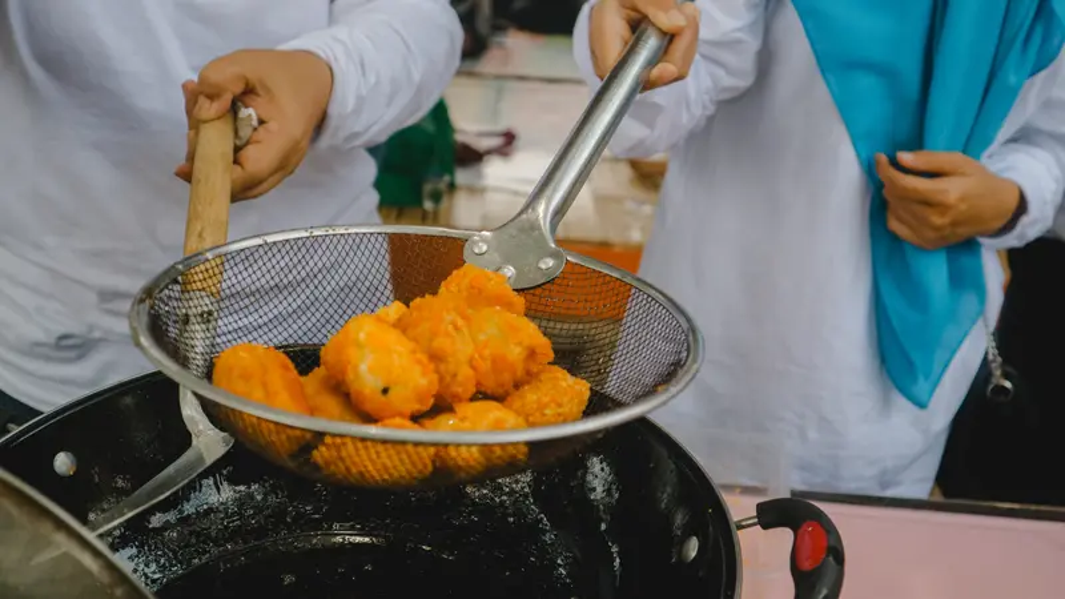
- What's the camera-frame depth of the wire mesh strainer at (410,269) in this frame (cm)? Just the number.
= 71.6
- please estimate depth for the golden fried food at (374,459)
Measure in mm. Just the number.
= 566
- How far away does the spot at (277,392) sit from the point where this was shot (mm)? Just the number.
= 577
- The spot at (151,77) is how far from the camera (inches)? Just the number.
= 30.2
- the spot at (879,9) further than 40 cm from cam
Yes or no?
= Yes
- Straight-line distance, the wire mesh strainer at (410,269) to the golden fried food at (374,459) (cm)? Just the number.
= 17.5
